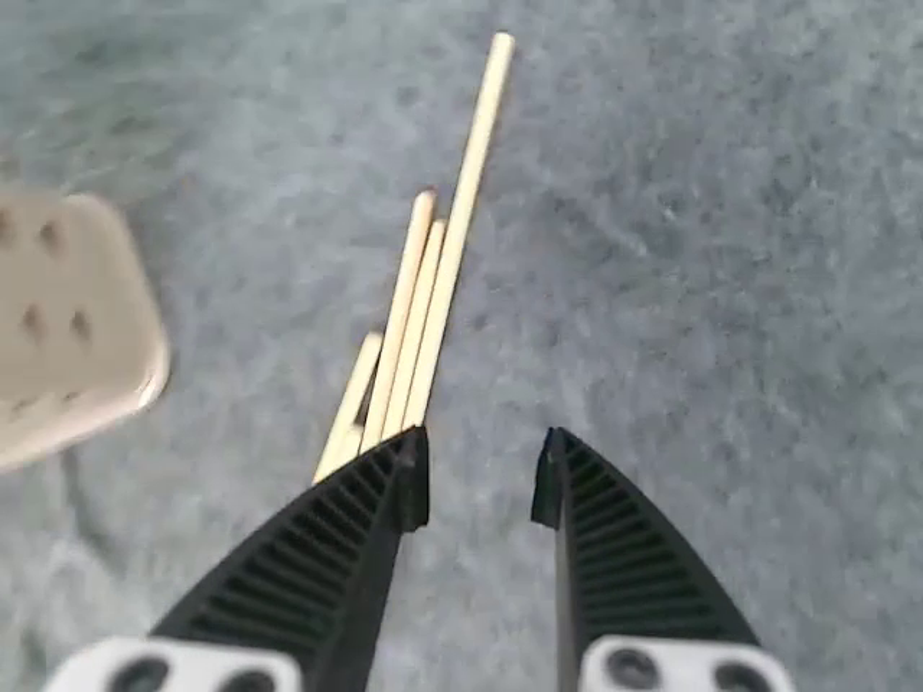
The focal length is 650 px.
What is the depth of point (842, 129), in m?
0.165
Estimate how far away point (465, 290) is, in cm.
18.8
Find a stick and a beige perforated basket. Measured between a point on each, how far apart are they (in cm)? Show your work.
Stick: pixel (501, 49), depth ≈ 18.2 cm
Beige perforated basket: pixel (84, 353), depth ≈ 17.5 cm
Difference across the image ≈ 14.0 cm
Depth difference = 18.2 - 17.5 = 0.7 cm
Total distance = sqrt(difference across the image^2 + depth difference^2) = sqrt(14.0^2 + 0.7^2) = 14.0 cm
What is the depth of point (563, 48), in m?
0.179
